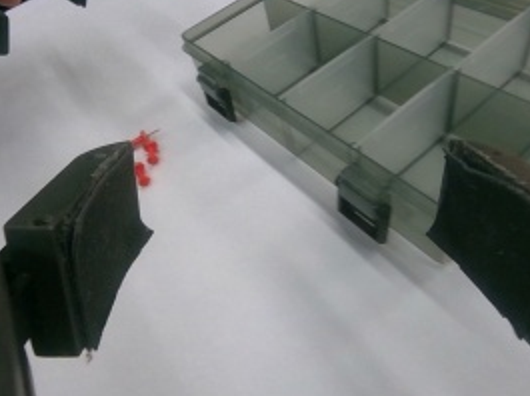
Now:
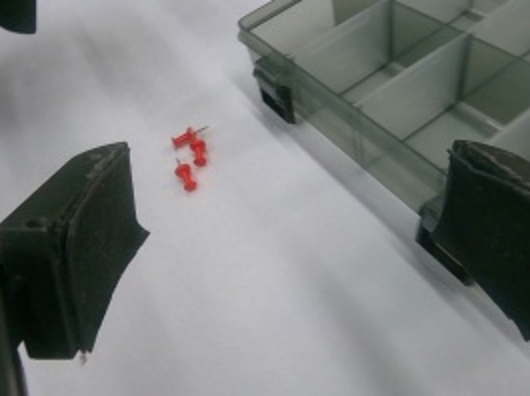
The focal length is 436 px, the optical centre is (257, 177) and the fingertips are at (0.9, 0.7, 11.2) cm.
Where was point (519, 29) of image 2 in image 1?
[421, 31]
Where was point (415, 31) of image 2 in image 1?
[336, 36]
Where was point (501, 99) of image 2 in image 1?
[407, 90]
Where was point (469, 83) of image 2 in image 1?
[382, 78]
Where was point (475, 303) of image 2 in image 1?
[387, 257]
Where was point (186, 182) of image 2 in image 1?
[141, 179]
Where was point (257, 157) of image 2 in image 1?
[203, 152]
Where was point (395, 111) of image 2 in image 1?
[318, 104]
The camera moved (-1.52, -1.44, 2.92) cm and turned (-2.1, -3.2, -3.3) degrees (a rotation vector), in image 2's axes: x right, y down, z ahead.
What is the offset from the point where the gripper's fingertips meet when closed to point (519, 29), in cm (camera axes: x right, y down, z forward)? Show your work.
Match in image 1: (421, 31)
Lens distortion: small
Without the rotation = (421, 31) rotated by (2.1, 3.2, 3.3) degrees = (461, 20)
Parallax in x = 461 - 519 = -58 px
Pixels from centre = 461 - 257 = 204 px
Depth = (focal length · move right - pixels from centre · move ahead) / parallax = (436 · (-1.52) - 204 · 2.92) / (-58) = (-662.72 - 595.68) / (-58) = -1258.4 / (-58) = 21.7 cm
Right of the camera ≈ 13.2 cm
Down from the camera ≈ -7.5 cm
Offset = (right, down, depth) - fingertips = (13.2, -7.5, 21.7) - (0.9, 0.7, 11.2) = (12.3, -8.2, 10.5) cm
Between the fingers? no
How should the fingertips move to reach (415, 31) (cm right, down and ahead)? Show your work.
Match in image 1: (336, 36)
Lens distortion: small
Without the rotation = (336, 36) rotated by (2.1, 3.2, 3.3) degrees = (371, 22)
Parallax in x = 371 - 415 = -44 px
Pixels from centre = 371 - 257 = 114 px
Depth = (focal length · move right - pixels from centre · move ahead) / parallax = (436 · (-1.52) - 114 · 2.92) / (-44) = (-662.72 - 332.88) / (-44) = -995.6 / (-44) = 22.6 cm
Right of the camera = (x - centre x) · depth / focal length = (415 - 257) · 22.6 / 436 = 8.2 cm
Down from the camera = (y - centre y) · depth / focal length = (31 - 177) · 22.6 / 436 = -7.6 cm
Offset = (right, down, depth) - fingertips = (8.2, -7.6, 22.6) - (0.9, 0.7, 11.2) = (7.3, -8.3, 11.4) cm
Between the fingers? no
